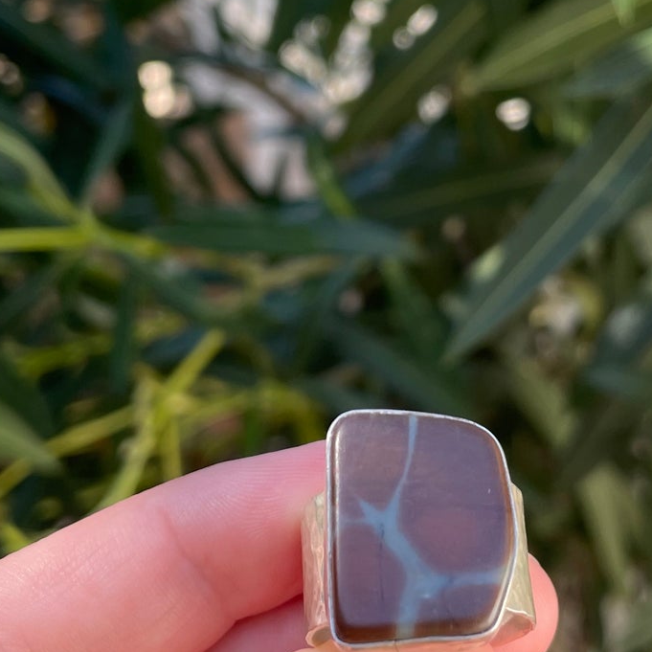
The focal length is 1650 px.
Query: Would the jasper ring located at (415, 538) be more than 0.1 m from the camera in this shot? Yes or no?
Result: Yes.
Query: Tell me whether point (467, 517) is closer to the camera than point (92, 635). Yes or no?
Result: Yes.
Query: Depth of the silver bezel setting from the viewer? Round it.
Result: About 0.16 m from the camera.
Query: Tell me if point (136, 537) is farther away than point (380, 451). Yes or no?
Result: Yes.
